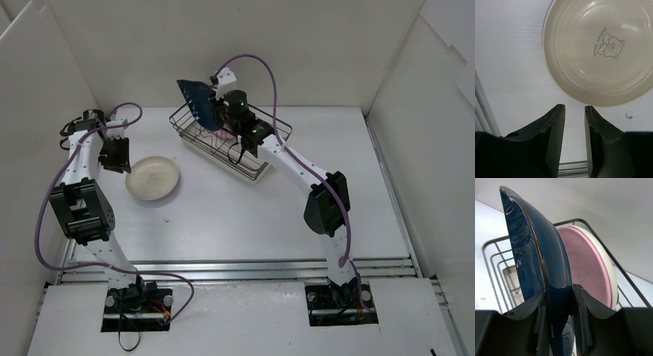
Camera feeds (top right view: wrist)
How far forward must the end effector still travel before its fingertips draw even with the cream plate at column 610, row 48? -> 0.112 meters along the approach axis.
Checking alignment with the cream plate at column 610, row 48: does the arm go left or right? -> Looks like right.
